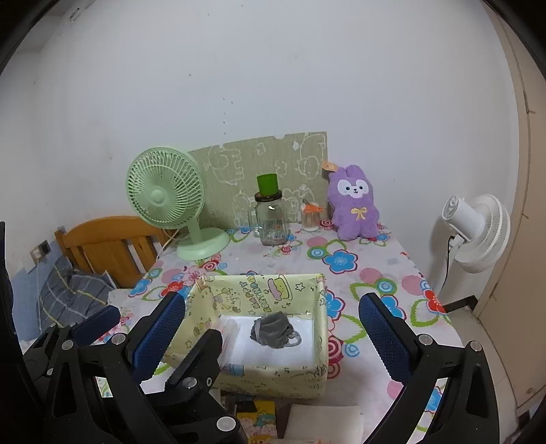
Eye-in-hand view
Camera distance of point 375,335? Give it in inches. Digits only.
3.3
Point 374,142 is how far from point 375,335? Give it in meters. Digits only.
0.629
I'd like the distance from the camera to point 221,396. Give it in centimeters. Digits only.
21.4
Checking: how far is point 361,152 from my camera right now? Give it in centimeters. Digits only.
56.8
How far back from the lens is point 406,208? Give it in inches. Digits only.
25.0
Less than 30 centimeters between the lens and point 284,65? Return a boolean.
False
